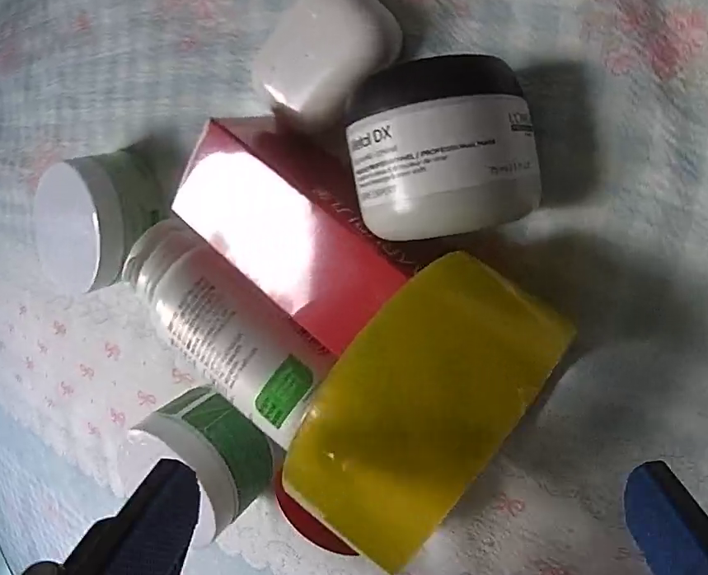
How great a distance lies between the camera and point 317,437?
120mm

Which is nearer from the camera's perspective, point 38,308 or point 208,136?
point 208,136

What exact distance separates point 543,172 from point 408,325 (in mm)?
75

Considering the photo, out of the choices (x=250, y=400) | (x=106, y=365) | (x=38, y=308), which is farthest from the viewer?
(x=38, y=308)

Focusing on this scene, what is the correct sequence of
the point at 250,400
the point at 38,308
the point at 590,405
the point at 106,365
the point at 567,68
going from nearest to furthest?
the point at 567,68 → the point at 590,405 → the point at 250,400 → the point at 106,365 → the point at 38,308

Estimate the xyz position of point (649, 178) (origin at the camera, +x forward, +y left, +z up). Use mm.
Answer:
(134, -89, 35)

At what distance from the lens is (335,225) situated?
0.159 metres

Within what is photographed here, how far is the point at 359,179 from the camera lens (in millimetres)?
143

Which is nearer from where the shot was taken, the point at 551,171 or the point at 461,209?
the point at 461,209

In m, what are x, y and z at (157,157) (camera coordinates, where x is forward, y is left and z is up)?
(0.235, 0.100, 0.066)

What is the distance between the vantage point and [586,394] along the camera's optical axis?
0.533ft

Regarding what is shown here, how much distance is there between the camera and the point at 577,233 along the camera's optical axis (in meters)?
0.151

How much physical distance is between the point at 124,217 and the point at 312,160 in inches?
4.09

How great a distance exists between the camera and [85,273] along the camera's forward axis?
0.223 metres

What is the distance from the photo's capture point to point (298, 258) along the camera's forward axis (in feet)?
0.552

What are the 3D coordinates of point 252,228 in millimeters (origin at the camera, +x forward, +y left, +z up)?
(174, 36, 21)

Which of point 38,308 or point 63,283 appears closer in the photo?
point 63,283

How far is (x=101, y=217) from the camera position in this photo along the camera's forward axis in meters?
0.211

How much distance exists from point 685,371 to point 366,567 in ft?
0.630

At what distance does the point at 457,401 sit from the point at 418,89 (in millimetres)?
79

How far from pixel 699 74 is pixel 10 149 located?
0.410m

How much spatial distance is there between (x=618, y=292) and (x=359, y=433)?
0.317 feet

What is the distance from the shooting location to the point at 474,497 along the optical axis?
0.201 metres
